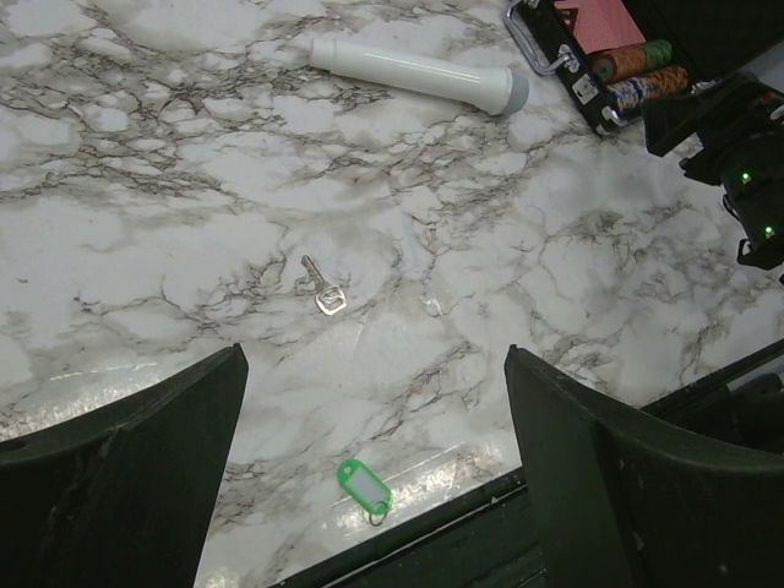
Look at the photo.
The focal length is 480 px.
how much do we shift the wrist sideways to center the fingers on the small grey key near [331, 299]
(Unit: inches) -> Something like 1.8 in left.
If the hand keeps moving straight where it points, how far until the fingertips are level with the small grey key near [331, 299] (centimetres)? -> It's 17.2 cm.
